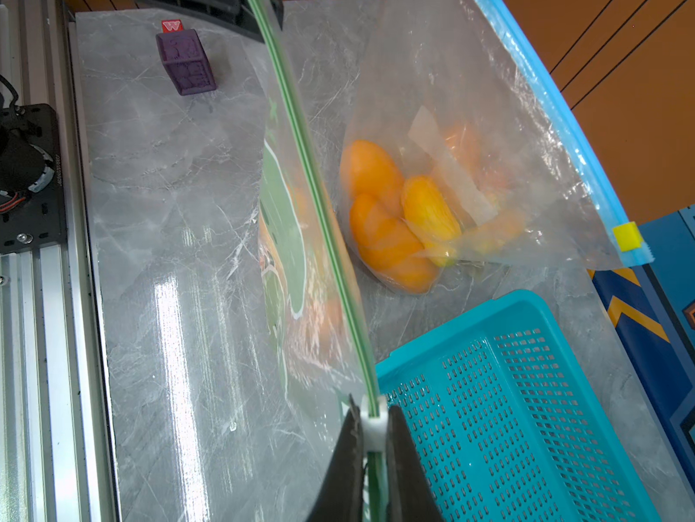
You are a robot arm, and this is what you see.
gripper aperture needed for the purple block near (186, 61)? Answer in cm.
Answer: roughly 6.0 centimetres
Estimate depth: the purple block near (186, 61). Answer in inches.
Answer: roughly 16.5 inches
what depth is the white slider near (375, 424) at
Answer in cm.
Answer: roughly 8.3 centimetres
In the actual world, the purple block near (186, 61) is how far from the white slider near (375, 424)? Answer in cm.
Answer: roughly 52.7 centimetres
